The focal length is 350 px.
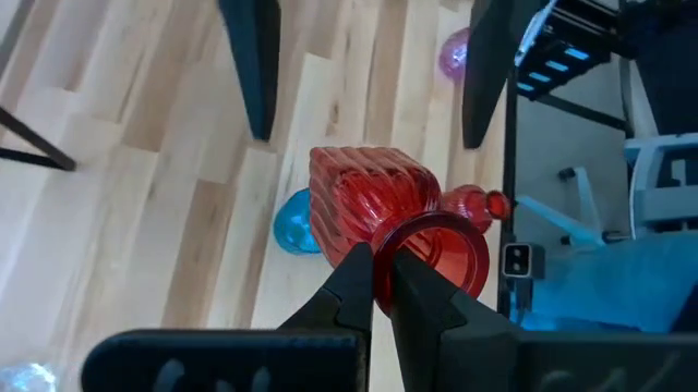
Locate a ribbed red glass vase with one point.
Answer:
(375, 207)

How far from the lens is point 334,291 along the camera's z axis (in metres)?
0.073

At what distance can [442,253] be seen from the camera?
0.367 feet

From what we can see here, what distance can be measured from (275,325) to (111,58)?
0.343 meters

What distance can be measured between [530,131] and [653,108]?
90.4 cm

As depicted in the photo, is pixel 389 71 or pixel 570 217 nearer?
pixel 389 71

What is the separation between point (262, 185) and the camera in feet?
1.340

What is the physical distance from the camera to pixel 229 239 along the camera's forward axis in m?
0.387

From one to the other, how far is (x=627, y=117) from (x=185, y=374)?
2.518m

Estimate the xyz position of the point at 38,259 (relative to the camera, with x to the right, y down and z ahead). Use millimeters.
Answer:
(-295, 57, 330)

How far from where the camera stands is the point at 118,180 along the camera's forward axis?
1.191 feet

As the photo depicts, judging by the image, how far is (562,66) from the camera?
685mm

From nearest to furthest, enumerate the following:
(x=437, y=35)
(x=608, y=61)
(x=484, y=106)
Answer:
1. (x=484, y=106)
2. (x=437, y=35)
3. (x=608, y=61)

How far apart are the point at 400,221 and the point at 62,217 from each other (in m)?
0.375

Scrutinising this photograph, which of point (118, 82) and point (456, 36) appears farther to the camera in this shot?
point (456, 36)

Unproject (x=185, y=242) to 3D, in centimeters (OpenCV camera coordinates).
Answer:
(-17.5, 4.6, 37.3)

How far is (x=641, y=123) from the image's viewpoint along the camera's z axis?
195.0cm

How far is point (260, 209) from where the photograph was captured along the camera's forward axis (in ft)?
1.322
